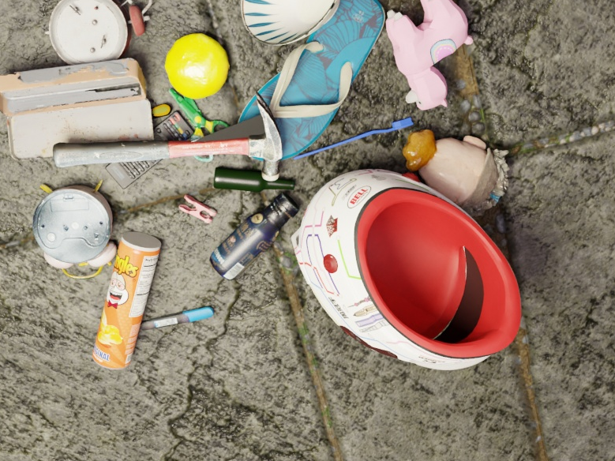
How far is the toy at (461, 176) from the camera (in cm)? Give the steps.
Opposite edges: (405, 144), (505, 191)
Physical span across the view ≈ 16.5 cm
Span in pixels = √((505 - 405)² + (191 - 144)²) = 110 px
Focal length ≈ 720 px
Distance from the camera = focal length · physical span / span in pixels = 720 · 16.5 / 110 = 108.0 cm
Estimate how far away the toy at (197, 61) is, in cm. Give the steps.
Opposite edges: (197, 33), (197, 99)
Physical span across the view ≈ 9.7 cm
Span in pixels = 99 - 33 = 66 px
Distance from the camera = focal length · physical span / span in pixels = 720 · 9.7 / 66 = 105.8 cm
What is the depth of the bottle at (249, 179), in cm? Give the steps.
Opposite edges: (214, 177), (295, 184)
Physical span across the view ≈ 12.4 cm
Span in pixels = √((295 - 214)² + (184 - 177)²) = 81 px
Distance from the camera = focal length · physical span / span in pixels = 720 · 12.4 / 81 = 110.2 cm
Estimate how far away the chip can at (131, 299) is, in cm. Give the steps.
Opposite edges: (143, 232), (109, 368)
Physical span across the view ≈ 22.0 cm
Span in pixels = √((143 - 109)² + (368 - 232)²) = 140 px
Distance from the camera = focal length · physical span / span in pixels = 720 · 22.0 / 140 = 113.1 cm
